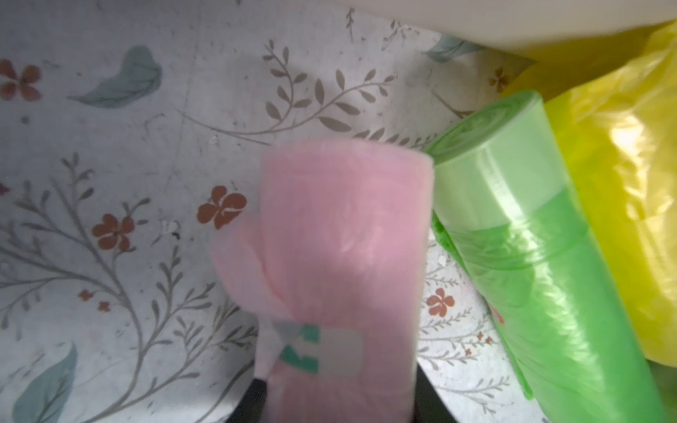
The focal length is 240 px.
What's the distance from my viewpoint to the spot at 538,215 in cm? Answer in JSON.
Answer: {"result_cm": 7.1}
Let me know the depth of the spot at 441,384. [cm] Answer in JSON.
Answer: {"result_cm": 11.9}
I wonder if the spot at 453,335 is further away from the camera than the spot at 575,117. Answer in JSON.
Answer: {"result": true}
